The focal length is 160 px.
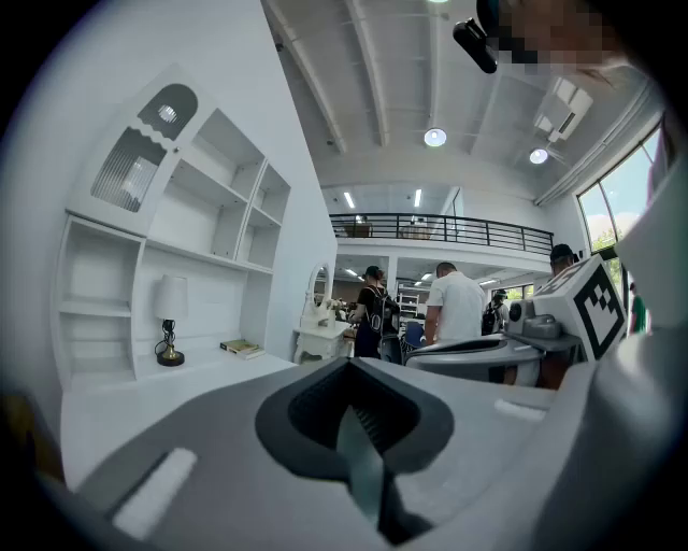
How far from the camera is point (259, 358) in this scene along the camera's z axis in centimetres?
80.5

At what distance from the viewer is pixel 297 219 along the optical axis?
1.55 metres

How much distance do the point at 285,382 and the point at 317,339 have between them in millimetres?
1650

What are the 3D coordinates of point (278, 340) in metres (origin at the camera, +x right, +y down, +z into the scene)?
(-0.623, 0.595, 1.408)

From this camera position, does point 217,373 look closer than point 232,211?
Yes

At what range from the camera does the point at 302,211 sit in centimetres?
162.8

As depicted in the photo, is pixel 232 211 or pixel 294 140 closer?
pixel 232 211

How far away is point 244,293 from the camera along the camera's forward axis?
100.1 cm

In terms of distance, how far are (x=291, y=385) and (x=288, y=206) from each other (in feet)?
3.85

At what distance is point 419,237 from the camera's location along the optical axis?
4075 millimetres

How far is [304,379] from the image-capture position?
72 mm

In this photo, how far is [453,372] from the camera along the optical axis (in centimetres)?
9.4

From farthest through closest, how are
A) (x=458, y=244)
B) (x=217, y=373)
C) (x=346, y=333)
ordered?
1. (x=458, y=244)
2. (x=346, y=333)
3. (x=217, y=373)

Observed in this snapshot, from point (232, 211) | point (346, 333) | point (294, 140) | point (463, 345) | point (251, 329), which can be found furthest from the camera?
point (346, 333)

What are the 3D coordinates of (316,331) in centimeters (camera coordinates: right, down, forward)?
(-30.6, 58.4, 166.8)

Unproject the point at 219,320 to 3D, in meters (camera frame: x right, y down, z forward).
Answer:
(-0.770, 0.263, 0.835)

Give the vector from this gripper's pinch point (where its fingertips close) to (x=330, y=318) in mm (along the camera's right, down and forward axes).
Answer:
(-180, 421, 1744)

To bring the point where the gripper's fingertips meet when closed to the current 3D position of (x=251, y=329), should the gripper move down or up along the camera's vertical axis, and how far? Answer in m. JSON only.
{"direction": "down", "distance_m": 0.292}

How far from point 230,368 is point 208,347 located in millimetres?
279

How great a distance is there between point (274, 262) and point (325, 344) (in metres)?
1.00

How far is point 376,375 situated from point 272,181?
1229 mm

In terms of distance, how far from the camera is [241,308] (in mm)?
993

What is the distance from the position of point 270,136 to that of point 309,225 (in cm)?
98.0

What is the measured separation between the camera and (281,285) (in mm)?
1411

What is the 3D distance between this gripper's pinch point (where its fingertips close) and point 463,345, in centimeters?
11.1

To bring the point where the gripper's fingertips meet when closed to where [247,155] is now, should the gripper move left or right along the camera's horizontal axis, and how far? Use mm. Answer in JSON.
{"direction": "left", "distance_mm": 565}

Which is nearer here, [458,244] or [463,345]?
[463,345]
